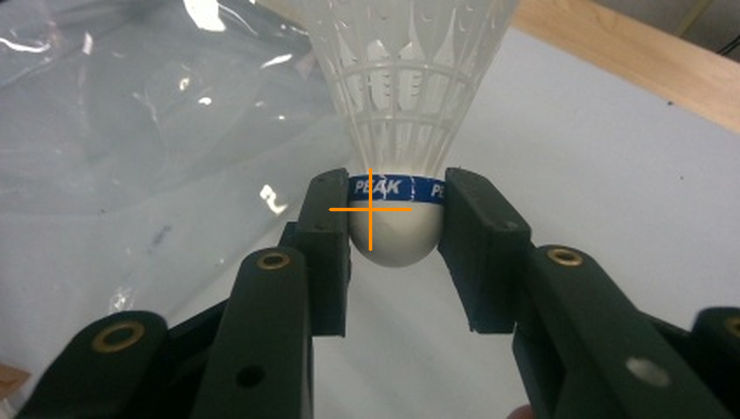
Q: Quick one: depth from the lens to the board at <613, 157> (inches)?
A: 8.1 inches.
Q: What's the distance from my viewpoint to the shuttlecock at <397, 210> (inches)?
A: Its depth is about 3.8 inches.
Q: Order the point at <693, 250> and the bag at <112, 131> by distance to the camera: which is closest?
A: Should be the point at <693, 250>.
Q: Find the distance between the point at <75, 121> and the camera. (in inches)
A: Approximately 8.7 inches.
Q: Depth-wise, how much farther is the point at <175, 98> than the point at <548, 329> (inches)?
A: It's 6.5 inches deeper.
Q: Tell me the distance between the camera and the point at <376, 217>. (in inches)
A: The depth is 3.8 inches.
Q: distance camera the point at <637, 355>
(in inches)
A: It's about 2.0 inches away.
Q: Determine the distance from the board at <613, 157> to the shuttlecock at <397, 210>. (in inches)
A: ~6.7 inches
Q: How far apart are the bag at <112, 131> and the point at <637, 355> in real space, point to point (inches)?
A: Roughly 10.1 inches.
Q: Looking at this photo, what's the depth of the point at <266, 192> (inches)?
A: Around 7.7 inches.
